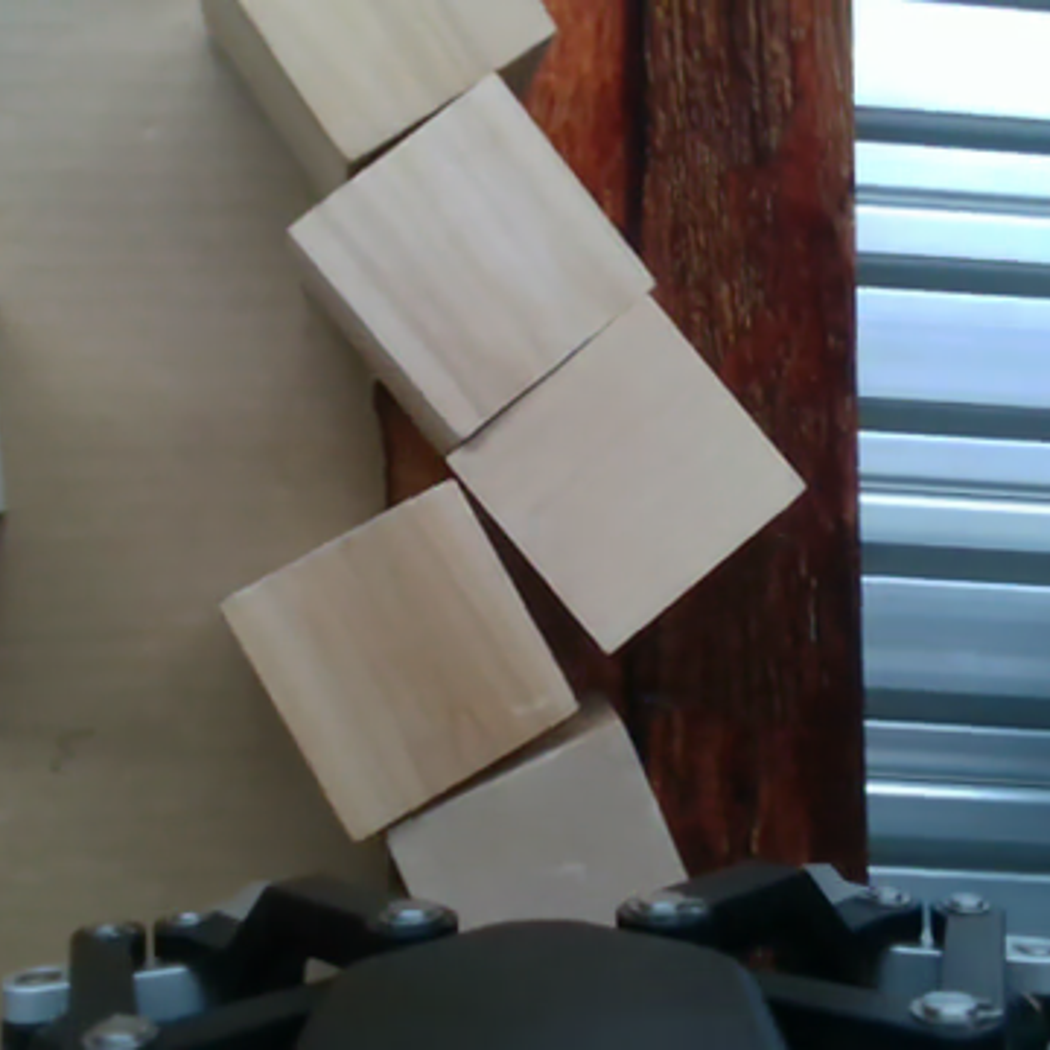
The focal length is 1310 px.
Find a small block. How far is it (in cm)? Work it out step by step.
Pixel: (625, 471)
Edge pixels: (529, 556), (726, 392)
Apparent span = sqrt((726 - 529)^2 + (556 - 392)^2) = 256 px
True span: about 5.9 cm
Depth = focal length * true span / apparent span = 1310 * 5.9 / 256 = 30.2 cm
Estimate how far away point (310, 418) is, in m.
0.348
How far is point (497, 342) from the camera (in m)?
0.295
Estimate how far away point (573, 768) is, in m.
0.297
